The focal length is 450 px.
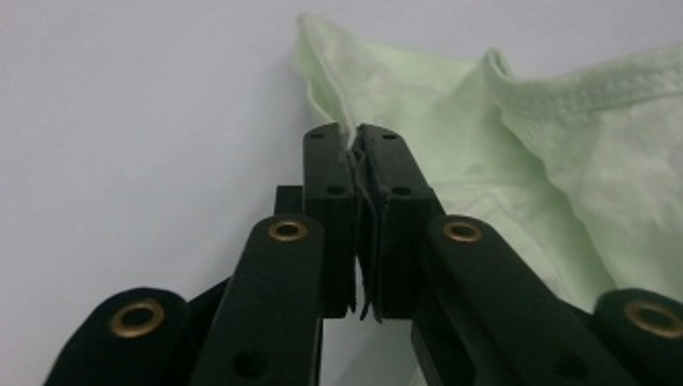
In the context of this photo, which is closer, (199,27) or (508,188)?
(508,188)

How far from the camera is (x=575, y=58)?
166 mm

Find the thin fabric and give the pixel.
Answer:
(620, 150)

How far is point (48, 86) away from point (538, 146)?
0.180 metres

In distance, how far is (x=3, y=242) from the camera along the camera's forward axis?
5.42 inches

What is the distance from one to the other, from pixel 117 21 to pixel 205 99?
62 millimetres

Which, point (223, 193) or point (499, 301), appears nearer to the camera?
point (499, 301)

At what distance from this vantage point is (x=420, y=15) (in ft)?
0.584

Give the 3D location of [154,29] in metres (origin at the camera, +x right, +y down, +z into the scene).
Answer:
(-0.078, -0.068, 0.179)

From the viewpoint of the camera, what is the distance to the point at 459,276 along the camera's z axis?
6.8cm

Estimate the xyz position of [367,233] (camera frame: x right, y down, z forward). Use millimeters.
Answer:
(5, 9, 95)

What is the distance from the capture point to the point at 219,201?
0.468 ft

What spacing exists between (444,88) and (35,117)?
15.2 centimetres

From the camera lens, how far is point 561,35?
0.560 feet

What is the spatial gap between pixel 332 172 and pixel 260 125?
0.069 m

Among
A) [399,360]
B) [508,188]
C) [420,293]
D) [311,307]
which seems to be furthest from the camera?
[508,188]

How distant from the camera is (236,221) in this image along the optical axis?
139 millimetres

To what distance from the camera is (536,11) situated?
0.581 ft
